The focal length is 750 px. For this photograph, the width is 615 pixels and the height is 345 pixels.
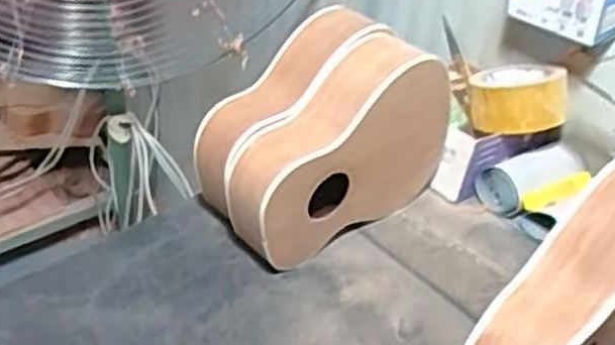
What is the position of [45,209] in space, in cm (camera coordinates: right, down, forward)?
(-66.3, 9.3, 182.4)

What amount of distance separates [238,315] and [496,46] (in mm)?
487

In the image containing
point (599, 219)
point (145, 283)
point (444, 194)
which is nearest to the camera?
point (599, 219)

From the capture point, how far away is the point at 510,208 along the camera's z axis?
3.024 ft

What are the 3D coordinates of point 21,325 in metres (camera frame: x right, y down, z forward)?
(-0.299, 0.161, 0.745)

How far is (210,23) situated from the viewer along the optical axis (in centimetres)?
120.9

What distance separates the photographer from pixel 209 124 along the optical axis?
812 mm

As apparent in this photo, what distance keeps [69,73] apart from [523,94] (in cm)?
70.7

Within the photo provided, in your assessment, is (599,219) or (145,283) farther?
(145,283)

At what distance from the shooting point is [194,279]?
80.1 cm

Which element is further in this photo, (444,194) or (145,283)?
(444,194)

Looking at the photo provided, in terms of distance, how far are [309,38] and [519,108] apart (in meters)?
0.249

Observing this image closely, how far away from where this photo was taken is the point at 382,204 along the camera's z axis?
886 mm

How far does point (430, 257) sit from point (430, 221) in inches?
1.99

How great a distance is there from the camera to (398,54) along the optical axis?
31.30 inches

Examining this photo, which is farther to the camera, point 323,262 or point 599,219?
point 323,262

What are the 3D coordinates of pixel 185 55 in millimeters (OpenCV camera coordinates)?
(-200, -190, 1210)

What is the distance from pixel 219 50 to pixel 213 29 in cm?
4.2

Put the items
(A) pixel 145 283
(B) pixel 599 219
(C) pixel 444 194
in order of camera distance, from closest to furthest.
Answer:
(B) pixel 599 219
(A) pixel 145 283
(C) pixel 444 194

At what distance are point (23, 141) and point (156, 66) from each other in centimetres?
78.4

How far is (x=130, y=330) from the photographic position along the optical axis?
0.745 m

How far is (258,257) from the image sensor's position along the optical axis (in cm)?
84.1

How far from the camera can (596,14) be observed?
84.6cm
